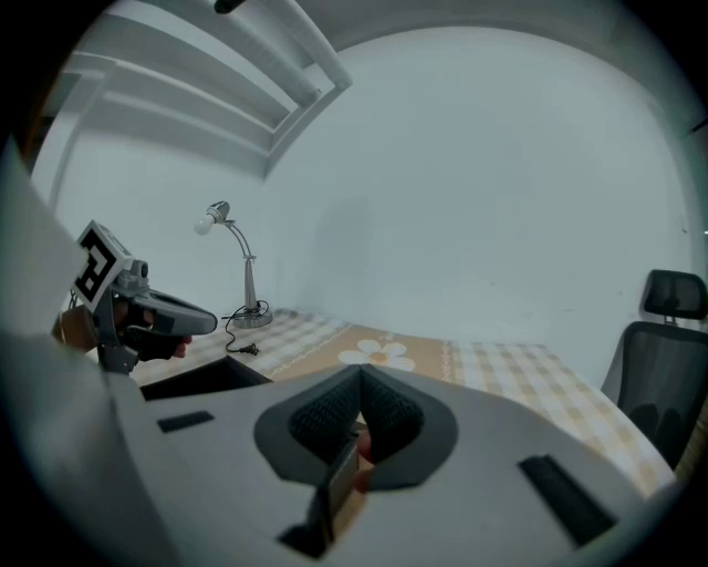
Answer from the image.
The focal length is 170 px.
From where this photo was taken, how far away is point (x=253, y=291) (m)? Approximately 0.559 m
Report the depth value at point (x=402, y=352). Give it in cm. Approximately 39.6 cm
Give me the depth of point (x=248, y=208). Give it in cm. Approximately 72.9 cm
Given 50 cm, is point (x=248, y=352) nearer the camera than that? Yes
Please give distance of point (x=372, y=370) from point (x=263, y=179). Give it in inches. Approximately 42.4 in
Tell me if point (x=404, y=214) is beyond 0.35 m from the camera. Yes
